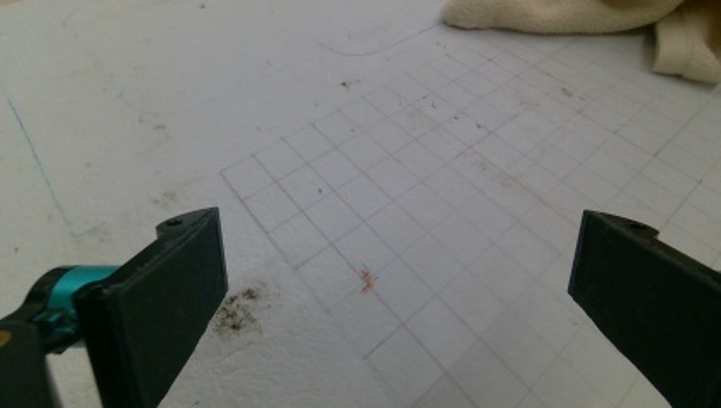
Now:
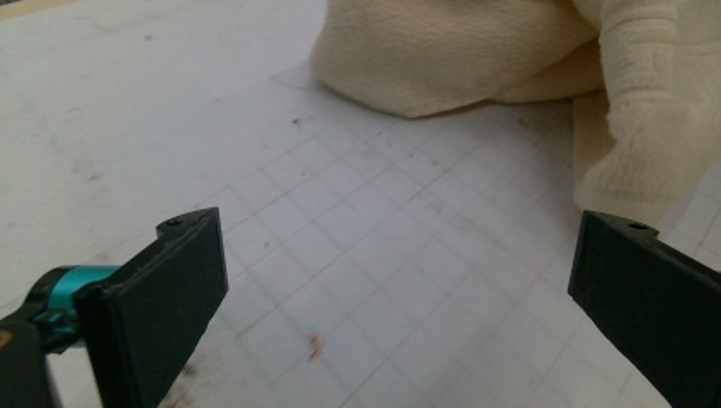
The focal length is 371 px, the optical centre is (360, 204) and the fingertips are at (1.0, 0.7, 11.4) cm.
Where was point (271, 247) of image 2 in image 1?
[324, 192]
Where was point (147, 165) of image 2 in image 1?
[206, 118]
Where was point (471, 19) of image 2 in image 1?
out of view
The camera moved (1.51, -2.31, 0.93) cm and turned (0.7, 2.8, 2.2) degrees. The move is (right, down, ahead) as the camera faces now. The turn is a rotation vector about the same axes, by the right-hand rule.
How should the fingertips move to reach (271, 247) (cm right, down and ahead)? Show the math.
In image 1: (324, 192)
Lens distortion: small
Corrected for the turn = (324, 192) rotated by (-0.7, -2.8, -2.2) degrees = (305, 198)
Parallax in y = 198 - 247 = -49 px
Pixels from centre = 198 - 204 = -6 px
Depth = (focal length · move down - pixels from centre · move ahead) / parallax = (371 · (-2.31) - (-6) · 0.93) / (-49) = (-857.01 - (-5.58)) / (-49) = -851.43 / (-49) = 17.4 cm
Right of the camera = (x - centre x) · depth / focal length = (271 - 360) · 17.4 / 371 = -4.2 cm
Down from the camera = (y - centre y) · depth / focal length = (247 - 204) · 17.4 / 371 = 2.0 cm
Offset = (right, down, depth) - fingertips = (-4.2, 2.0, 17.4) - (1.0, 0.7, 11.4) = (-5.2, 1.3, 6.0) cm
Would the fingertips close on that exact spot? no
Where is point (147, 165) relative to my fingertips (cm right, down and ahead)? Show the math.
In image 1: (206, 118)
Lens distortion: small
Corrected for the turn = (206, 118) rotated by (-0.7, -2.8, -2.2) degrees = (182, 127)
Parallax in y = 127 - 165 = -38 px
Pixels from centre = 127 - 204 = -77 px
Depth = (focal length · move down - pixels from centre · move ahead) / parallax = (371 · (-2.31) - (-77) · 0.93) / (-38) = (-857.01 - (-71.61)) / (-38) = -785.4 / (-38) = 20.7 cm
Right of the camera = (x - centre x) · depth / focal length = (147 - 360) · 20.7 / 371 = -11.9 cm
Down from the camera = (y - centre y) · depth / focal length = (165 - 204) · 20.7 / 371 = -2.2 cm
Offset = (right, down, depth) - fingertips = (-11.9, -2.2, 20.7) - (1.0, 0.7, 11.4) = (-12.9, -2.9, 9.3) cm
Would the fingertips close on that exact spot? no
